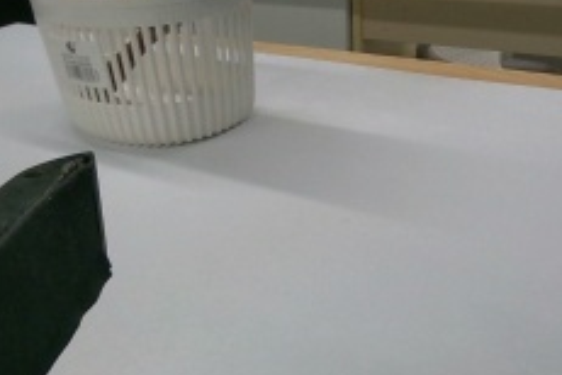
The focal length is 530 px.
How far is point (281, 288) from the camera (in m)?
0.221
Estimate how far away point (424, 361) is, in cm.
18.4
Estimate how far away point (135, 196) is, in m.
0.296
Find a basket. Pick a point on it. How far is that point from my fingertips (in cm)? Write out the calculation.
Where the fingertips would meet: pixel (342, 169), depth ≈ 11.2 cm
Basket: pixel (149, 52), depth ≈ 31.7 cm
Ahead = object depth − fingertip depth = 31.7 − 11.2 = 20.5 cm
Right of the fingertips ≈ -9.9 cm
Down from the fingertips ≈ -5.8 cm
Distance = √(ahead² + right² + down²) = √(20.5² + (-9.9)² + (-5.8)²) = 23.5 cm
